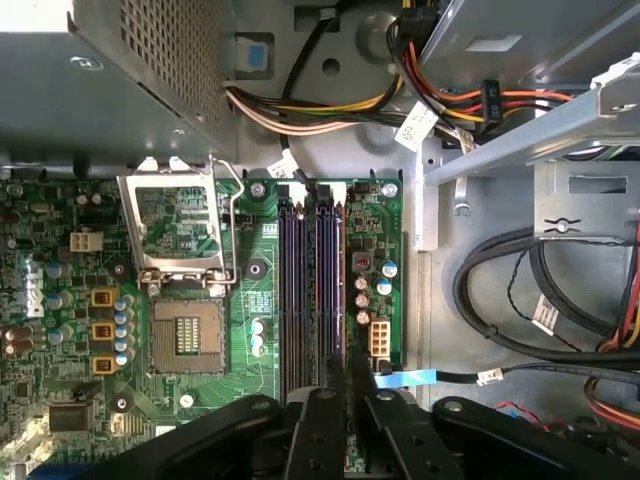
In the real scene, the point at 253,247 and the ram at 328,280 are separated by 4.5cm, point to point.
The distance from the camera to the ram at 328,280 is 21.1cm.
The camera is separated from the point at 473,345 by 23.6cm.
